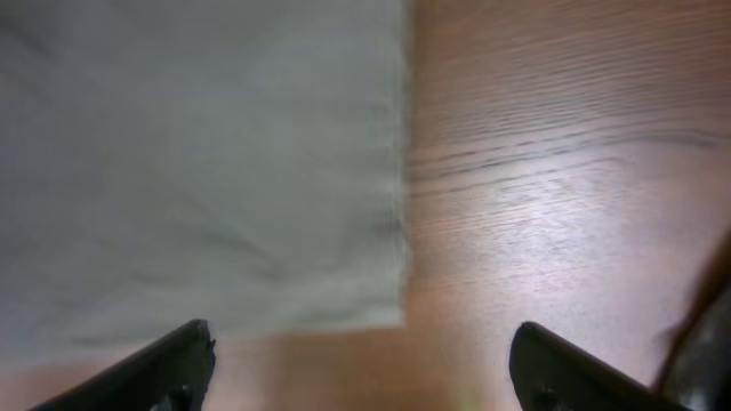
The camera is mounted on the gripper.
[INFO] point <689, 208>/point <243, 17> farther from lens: point <689, 208>
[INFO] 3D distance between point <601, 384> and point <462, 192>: 14.7 centimeters
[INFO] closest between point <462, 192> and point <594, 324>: point <462, 192>
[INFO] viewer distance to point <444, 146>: 18.9 centimeters
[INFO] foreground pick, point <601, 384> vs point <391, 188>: point <601, 384>
